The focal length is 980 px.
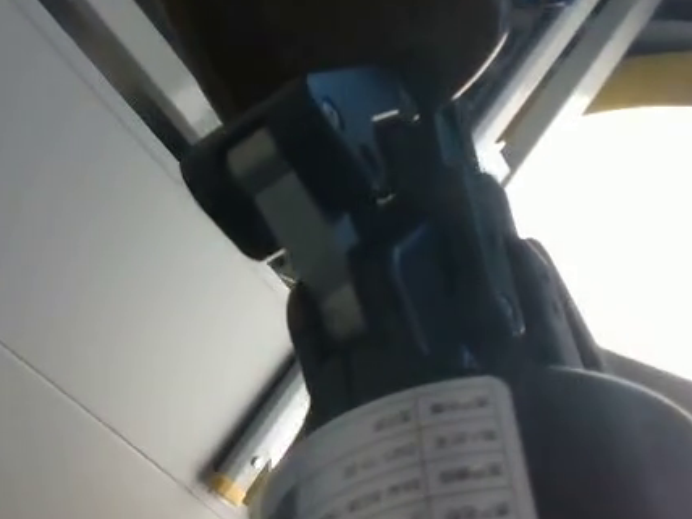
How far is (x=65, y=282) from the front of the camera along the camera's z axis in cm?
155.4

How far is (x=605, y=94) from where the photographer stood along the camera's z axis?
89.30 inches

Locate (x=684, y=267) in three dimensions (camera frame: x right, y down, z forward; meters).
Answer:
(0.655, 0.015, 1.970)

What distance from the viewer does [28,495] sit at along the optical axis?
1.593 metres

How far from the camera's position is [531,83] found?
2.088 metres

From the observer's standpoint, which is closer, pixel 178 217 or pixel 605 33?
pixel 178 217

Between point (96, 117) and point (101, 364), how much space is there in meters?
0.415

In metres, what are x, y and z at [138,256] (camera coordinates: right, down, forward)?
(-0.350, -0.005, 1.636)

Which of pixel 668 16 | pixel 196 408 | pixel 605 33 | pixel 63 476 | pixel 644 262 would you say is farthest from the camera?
pixel 668 16

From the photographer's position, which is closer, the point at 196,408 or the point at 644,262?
the point at 196,408

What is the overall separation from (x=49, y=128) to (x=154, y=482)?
0.677 meters

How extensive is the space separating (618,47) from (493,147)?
0.417 m

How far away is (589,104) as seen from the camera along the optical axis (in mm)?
2274

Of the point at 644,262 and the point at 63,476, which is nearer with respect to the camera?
the point at 63,476

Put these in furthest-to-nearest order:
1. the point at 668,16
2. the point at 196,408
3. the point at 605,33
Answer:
the point at 668,16
the point at 605,33
the point at 196,408

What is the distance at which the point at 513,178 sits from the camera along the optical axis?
2.107 m

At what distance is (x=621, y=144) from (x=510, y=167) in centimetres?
25.0

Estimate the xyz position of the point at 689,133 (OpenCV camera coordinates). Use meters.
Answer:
(0.702, -0.260, 2.076)

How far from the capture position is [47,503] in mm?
1623

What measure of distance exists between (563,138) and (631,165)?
0.155 metres

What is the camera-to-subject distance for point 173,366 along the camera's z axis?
1.734m

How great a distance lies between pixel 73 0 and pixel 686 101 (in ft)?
4.208

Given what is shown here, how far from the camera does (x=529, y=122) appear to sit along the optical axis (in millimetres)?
2174
